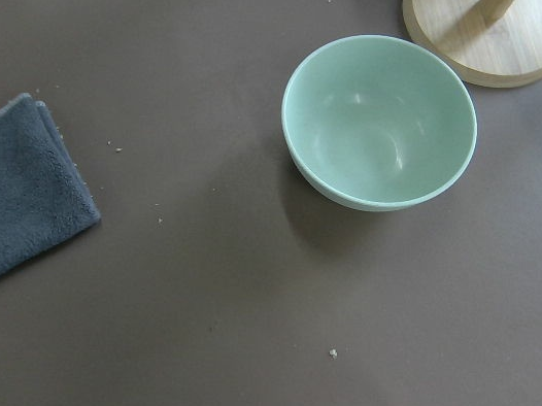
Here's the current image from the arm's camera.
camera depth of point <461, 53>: 0.402 metres
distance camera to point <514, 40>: 0.408 metres
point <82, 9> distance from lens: 0.418 metres
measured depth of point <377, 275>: 0.346 metres
